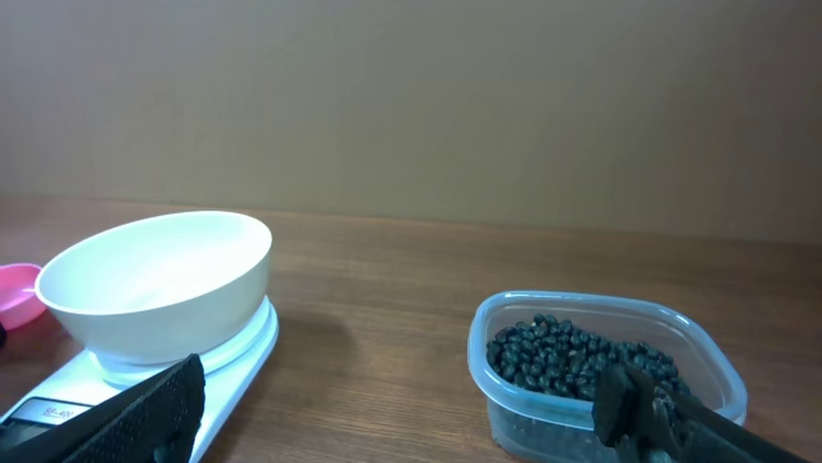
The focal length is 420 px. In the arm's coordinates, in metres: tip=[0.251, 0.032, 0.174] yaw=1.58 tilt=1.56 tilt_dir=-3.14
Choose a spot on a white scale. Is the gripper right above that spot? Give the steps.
White scale: at (93, 378)
Where the gripper would land: below the image
Gap right in the image ~ -0.242 m
Gap up in the image ~ 0.166 m
Image right, in the arm's axes = (cos(yaw), sin(yaw)) = (cos(1.58), sin(1.58)) = (-0.009, 1.000)
Image up, in the arm's axes = (-sin(yaw), cos(yaw)) = (-1.000, -0.009)
Move = gap right * image right + gap up * image up = -0.242 * (-0.009, 1.000) + 0.166 * (-1.000, -0.009) = (-0.164, -0.243) m
Target = tip + move = (0.251, 0.032) + (-0.164, -0.243) = (0.087, -0.211) m
Length of the move = sqrt((-0.164)**2 + (-0.243)**2) = 0.293 m
Lined up (within 0.02 m)? 0.293 >= 0.02, so no
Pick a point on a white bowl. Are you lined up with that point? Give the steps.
White bowl: at (152, 290)
Where the gripper would land: below the image
Gap right in the image ~ -0.241 m
Gap up in the image ~ 0.254 m
Image right, in the arm's axes = (cos(yaw), sin(yaw)) = (cos(1.58), sin(1.58)) = (-0.009, 1.000)
Image up, in the arm's axes = (-sin(yaw), cos(yaw)) = (-1.000, -0.009)
Move = gap right * image right + gap up * image up = -0.241 * (-0.009, 1.000) + 0.254 * (-1.000, -0.009) = (-0.252, -0.243) m
Target = tip + move = (0.251, 0.032) + (-0.252, -0.243) = (-0.001, -0.211) m
Length of the move = sqrt((-0.252)**2 + (-0.243)**2) = 0.350 m
Lined up (within 0.02 m)? 0.350 >= 0.02, so no
